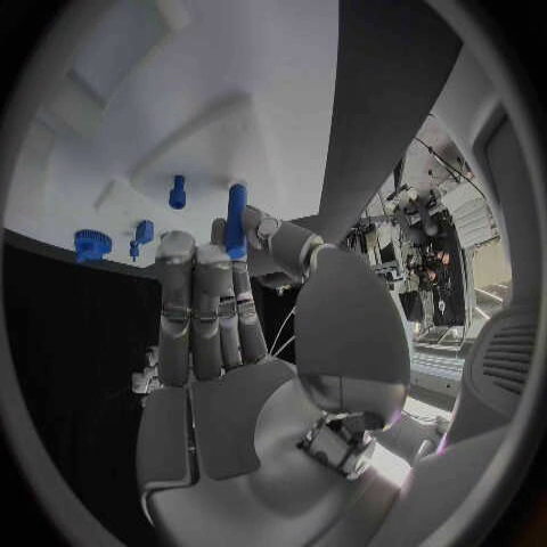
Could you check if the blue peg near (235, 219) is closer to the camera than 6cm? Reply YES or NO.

NO

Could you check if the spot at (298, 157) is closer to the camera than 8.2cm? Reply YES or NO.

NO

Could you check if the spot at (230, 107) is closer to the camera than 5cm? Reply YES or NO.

NO

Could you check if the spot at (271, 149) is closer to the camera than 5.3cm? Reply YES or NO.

NO

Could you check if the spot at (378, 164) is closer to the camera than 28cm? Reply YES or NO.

YES

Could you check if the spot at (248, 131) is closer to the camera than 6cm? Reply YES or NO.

NO

